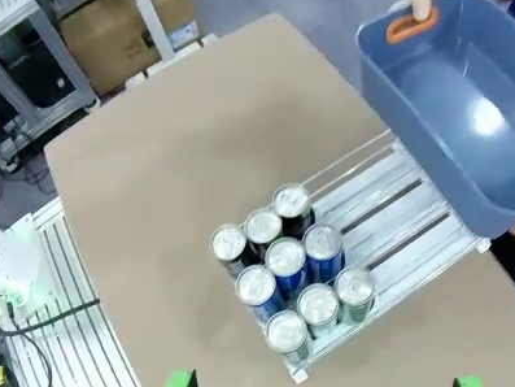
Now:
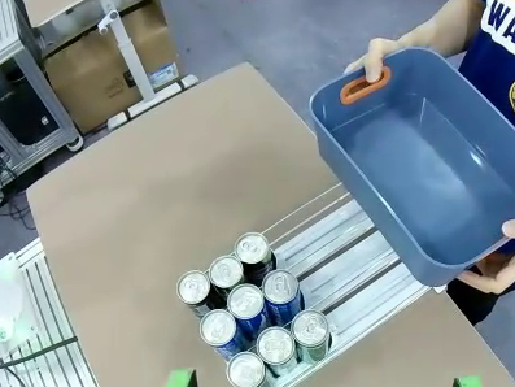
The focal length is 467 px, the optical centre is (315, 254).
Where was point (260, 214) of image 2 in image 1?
[293, 169]
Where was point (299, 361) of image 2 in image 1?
[338, 322]
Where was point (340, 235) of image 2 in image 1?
[380, 190]
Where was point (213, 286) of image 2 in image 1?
[249, 241]
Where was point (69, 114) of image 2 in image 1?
[86, 76]
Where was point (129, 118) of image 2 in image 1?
[147, 78]
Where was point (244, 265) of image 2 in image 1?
[282, 219]
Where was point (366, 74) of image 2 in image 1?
[414, 12]
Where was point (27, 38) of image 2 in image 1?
out of view
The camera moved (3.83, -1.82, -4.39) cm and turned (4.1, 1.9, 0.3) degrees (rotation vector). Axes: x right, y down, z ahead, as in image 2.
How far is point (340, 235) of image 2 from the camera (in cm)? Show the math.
Same point in image 1: (380, 190)
Lens distortion: small
With the camera's turn undone = (380, 190) rotated by (-4.1, -1.9, -0.3) degrees = (364, 224)
Disparity in x = 364 - 340 = 24 px
Pixels from centre = 364 - 315 = 49 px
Depth = (focal length * move right - pixels from centre * move ahead) / disparity = (467 * 3.83 - 49 * (-4.39)) / 24 = (1788.61 - (-215.11)) / 24 = 2003.72 / 24 = 83.5 cm
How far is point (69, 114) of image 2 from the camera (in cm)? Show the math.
Same point in image 1: (86, 76)
Lens distortion: too large to triangulate
Depth by eye ~ 186.1 cm
